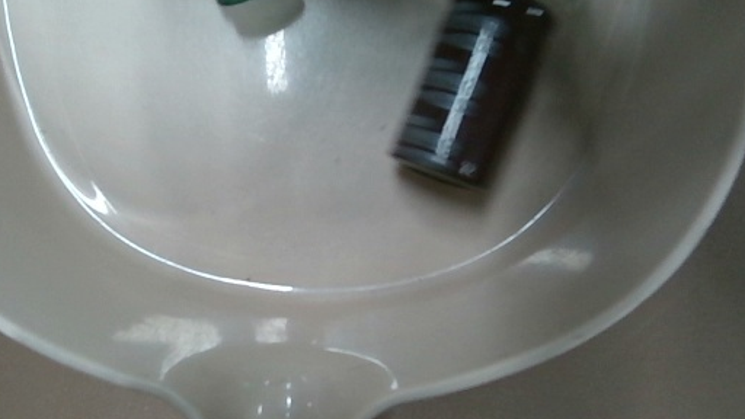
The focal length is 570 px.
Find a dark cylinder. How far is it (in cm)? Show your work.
Location: (495, 31)
Endpoints: (428, 65), (521, 102)
Size in pixels = sqrt((521 - 428)^2 + (102 - 65)^2) = 100 px
Real size: about 3.4 cm
Distance = focal length * real size / size in pixels = 570 * 3.4 / 100 = 19.4 cm
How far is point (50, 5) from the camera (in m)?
0.210
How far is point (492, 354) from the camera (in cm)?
15.1
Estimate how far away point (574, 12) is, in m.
0.198
